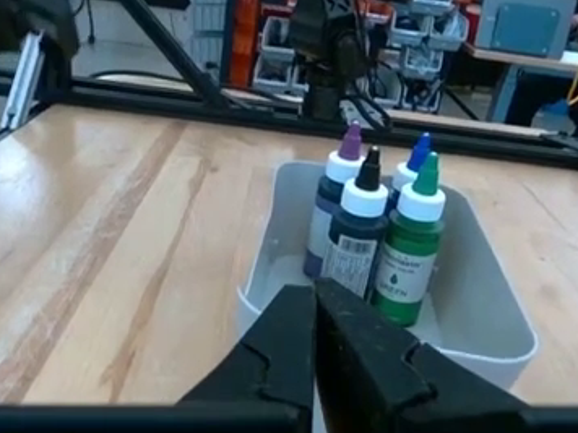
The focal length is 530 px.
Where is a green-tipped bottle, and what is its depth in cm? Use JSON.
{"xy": [408, 253], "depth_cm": 33.1}
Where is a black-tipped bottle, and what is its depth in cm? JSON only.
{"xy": [361, 221], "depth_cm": 32.3}
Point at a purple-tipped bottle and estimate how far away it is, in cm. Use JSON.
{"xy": [346, 156], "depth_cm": 35.5}
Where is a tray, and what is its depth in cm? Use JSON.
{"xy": [473, 325], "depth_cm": 30.6}
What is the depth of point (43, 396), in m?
0.28
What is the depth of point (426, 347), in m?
0.07
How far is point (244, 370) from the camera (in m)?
0.07
